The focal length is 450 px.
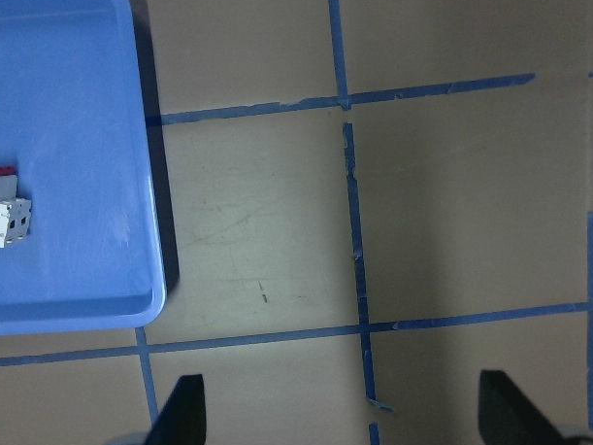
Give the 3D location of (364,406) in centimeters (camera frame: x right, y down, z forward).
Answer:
(7.5, 20.3, 49.6)

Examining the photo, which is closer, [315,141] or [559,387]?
[315,141]

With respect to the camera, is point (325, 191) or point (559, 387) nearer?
point (325, 191)

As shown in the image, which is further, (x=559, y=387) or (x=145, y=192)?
(x=559, y=387)

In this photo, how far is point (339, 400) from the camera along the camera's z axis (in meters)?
0.49

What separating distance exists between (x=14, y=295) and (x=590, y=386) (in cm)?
62.8

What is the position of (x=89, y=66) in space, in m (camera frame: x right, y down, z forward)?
(-0.200, -0.151, 0.438)

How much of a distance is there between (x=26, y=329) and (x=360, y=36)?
44.1cm

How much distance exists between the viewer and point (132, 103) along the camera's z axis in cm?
41.5

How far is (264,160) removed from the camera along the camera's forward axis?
44.9 centimetres

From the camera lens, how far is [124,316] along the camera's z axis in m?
0.45

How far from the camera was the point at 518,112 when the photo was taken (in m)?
0.43

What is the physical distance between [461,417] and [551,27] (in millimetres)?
410

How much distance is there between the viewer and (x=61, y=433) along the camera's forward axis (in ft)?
1.68

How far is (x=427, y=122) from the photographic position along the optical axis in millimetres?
438

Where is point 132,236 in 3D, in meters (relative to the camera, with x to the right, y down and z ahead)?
(-0.169, 0.014, 0.467)

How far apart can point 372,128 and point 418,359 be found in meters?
0.25

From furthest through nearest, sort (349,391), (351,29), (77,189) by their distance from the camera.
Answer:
(349,391)
(77,189)
(351,29)

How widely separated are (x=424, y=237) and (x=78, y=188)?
356 mm

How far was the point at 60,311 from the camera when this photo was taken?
46.9 cm

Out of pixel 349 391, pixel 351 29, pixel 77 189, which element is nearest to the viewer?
pixel 351 29

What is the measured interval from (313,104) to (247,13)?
0.343 ft

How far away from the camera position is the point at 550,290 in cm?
46.6
